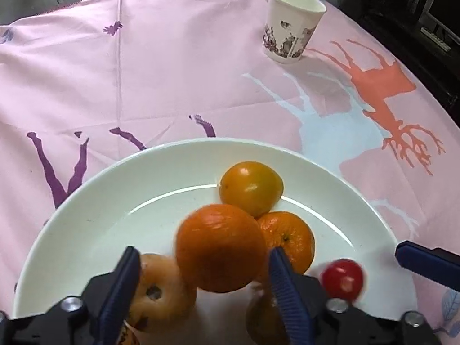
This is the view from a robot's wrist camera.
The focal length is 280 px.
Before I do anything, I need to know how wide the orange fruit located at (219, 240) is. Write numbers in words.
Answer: Five centimetres.
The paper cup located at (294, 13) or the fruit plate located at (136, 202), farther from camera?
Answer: The paper cup.
